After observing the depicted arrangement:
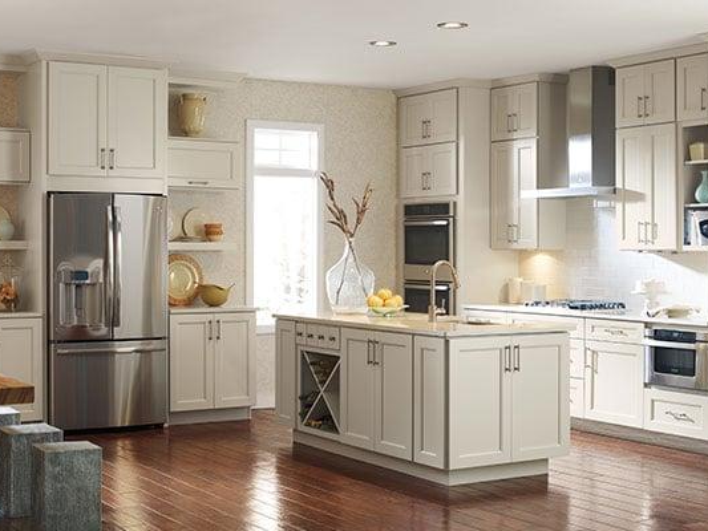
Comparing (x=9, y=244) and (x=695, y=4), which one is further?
(x=9, y=244)

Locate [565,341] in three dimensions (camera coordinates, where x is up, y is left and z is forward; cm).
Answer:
(-44, -121, 688)

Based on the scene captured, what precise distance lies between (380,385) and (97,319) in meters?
2.42

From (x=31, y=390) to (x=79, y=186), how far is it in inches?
138

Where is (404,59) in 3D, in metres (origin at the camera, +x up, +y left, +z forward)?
(1.50, -0.37, 8.73)

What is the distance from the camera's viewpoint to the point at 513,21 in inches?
287

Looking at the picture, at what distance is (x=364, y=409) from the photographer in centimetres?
713

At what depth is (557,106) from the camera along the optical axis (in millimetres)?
9468

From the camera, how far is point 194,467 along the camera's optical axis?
7167 millimetres

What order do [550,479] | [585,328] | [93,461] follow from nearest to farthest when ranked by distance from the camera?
[93,461] < [550,479] < [585,328]

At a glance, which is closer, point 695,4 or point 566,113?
point 695,4

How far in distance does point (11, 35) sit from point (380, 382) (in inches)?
129

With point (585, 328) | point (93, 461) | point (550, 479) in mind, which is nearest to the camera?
point (93, 461)

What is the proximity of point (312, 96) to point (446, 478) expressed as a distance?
4.40 metres

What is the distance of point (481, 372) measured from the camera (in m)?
6.57

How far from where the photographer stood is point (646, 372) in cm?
799

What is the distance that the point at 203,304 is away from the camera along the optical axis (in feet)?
30.8

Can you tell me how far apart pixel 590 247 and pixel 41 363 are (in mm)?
4244

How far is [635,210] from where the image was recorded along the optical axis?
852cm

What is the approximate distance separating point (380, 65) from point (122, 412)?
10.5ft

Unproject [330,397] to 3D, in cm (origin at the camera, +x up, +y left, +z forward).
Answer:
(-84, 15, 759)

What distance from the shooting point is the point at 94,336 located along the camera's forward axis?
27.5 ft

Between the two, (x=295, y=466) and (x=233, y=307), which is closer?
(x=295, y=466)
